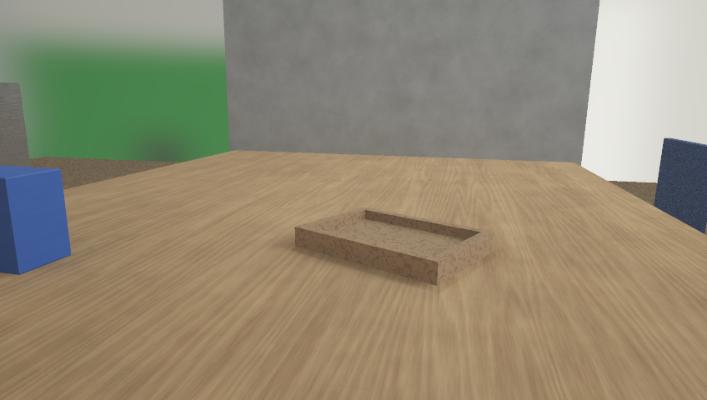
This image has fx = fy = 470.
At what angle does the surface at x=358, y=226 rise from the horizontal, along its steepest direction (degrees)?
Approx. 1 deg
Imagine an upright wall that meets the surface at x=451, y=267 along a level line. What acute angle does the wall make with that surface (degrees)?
Approx. 0 deg
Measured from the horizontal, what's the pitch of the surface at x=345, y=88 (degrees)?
Approx. 90 deg
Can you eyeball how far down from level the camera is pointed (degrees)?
Approx. 12 deg
